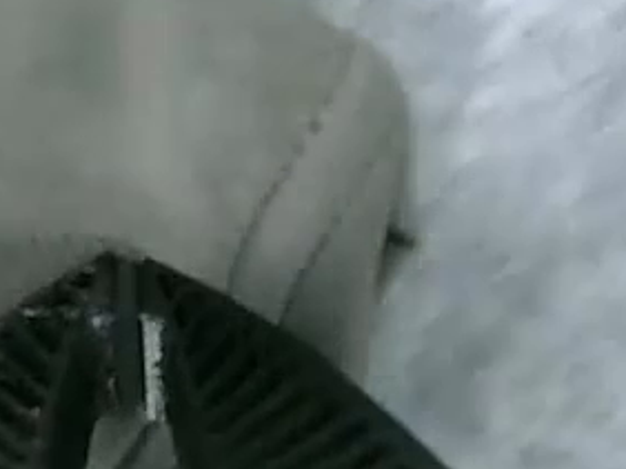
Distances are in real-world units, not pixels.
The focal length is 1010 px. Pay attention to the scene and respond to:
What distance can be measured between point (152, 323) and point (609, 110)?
0.058 m

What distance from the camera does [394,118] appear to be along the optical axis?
0.379 feet

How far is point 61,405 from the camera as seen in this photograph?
0.101 meters

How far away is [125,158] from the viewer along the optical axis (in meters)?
0.115

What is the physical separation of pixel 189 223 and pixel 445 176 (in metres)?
0.030

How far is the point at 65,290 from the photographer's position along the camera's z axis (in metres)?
0.115

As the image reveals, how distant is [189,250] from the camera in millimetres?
119

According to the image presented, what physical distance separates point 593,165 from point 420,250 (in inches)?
0.88

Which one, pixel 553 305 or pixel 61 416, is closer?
pixel 61 416

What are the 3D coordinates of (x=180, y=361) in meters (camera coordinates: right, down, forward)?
(-0.014, 0.014, 0.108)

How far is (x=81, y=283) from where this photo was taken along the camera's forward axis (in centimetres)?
11.7

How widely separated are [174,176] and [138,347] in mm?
20

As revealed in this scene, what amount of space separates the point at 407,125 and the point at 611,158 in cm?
2.5

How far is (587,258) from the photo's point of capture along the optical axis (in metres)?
0.127

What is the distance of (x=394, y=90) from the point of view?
114mm

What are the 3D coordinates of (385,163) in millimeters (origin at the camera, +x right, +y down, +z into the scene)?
(8, -8, 117)

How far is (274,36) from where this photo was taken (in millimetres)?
110

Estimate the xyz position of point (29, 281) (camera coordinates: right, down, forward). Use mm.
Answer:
(-34, 6, 120)

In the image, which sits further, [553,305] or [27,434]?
[553,305]
